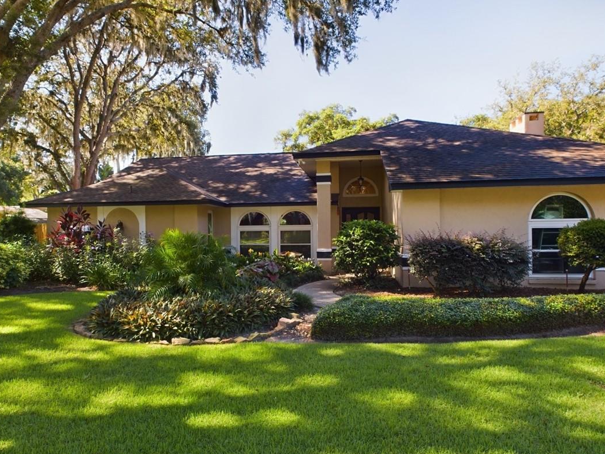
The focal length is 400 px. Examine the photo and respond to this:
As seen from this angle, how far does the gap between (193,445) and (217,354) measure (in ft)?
7.24

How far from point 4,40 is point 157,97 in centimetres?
1247

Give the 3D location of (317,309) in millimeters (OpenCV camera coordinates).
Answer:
(269, 1597, 7837)

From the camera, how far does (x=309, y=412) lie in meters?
3.46

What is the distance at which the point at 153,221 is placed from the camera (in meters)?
14.1

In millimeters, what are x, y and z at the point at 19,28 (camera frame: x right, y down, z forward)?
(-9878, -6915, 13725)

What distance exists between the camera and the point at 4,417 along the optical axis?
131 inches

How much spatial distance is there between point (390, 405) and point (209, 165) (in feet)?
54.5

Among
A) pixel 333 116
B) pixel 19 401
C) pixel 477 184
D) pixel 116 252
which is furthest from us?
pixel 333 116

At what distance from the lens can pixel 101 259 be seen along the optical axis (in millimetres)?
10987

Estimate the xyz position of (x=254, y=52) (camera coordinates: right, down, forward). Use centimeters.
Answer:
(-167, -594, 1370)

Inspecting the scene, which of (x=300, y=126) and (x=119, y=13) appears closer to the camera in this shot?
(x=119, y=13)

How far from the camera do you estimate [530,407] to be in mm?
3565

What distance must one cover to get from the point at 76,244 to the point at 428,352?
1074 cm

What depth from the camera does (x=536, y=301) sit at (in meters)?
6.62

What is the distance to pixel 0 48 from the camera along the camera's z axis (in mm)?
10415

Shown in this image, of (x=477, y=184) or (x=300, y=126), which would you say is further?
(x=300, y=126)

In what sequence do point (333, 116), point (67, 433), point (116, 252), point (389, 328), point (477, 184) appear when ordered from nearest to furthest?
point (67, 433) → point (389, 328) → point (477, 184) → point (116, 252) → point (333, 116)

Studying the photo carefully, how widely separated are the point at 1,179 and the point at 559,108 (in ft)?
132

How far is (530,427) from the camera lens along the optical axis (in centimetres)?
321

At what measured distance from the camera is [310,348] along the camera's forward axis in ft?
17.8

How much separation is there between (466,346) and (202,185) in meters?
13.3

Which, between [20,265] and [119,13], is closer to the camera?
[20,265]
